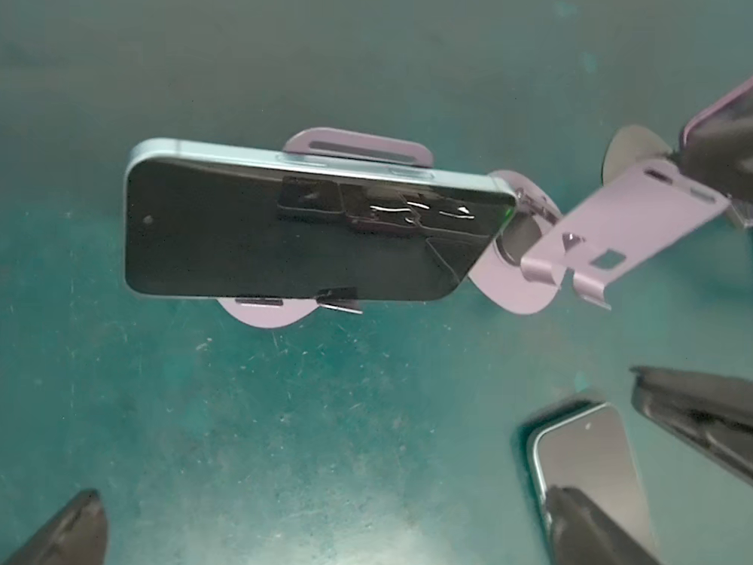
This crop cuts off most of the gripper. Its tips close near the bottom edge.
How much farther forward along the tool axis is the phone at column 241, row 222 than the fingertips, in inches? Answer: 4.0 in.
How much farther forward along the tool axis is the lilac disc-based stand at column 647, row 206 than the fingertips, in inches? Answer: 6.0 in.
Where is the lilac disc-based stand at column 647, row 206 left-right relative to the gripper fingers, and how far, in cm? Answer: Right: 15.3 cm.
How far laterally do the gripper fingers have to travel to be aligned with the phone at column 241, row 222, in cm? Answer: Left: 2.8 cm.
